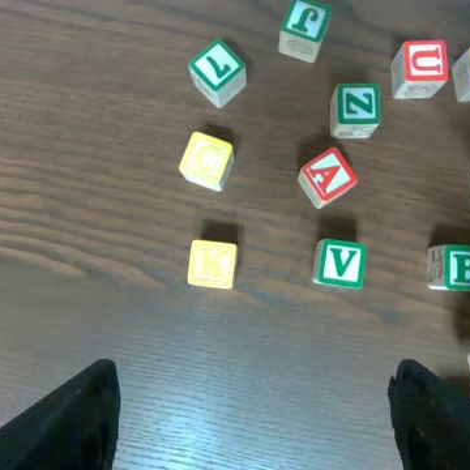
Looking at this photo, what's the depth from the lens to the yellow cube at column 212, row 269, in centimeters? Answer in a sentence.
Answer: The depth of the yellow cube at column 212, row 269 is 28.4 centimeters.
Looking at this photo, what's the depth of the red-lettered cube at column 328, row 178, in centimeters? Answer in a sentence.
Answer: The depth of the red-lettered cube at column 328, row 178 is 28.9 centimeters.
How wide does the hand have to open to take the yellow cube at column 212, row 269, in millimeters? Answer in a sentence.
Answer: To fit around the yellow cube at column 212, row 269, the fingers should spread 31 millimeters.
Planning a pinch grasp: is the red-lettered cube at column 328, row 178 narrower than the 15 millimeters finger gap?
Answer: Nope.
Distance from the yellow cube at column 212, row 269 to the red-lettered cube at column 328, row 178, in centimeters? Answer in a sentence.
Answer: In the real scene, the red-lettered cube at column 328, row 178 and the yellow cube at column 212, row 269 are separated by 10.0 centimeters, point to point.
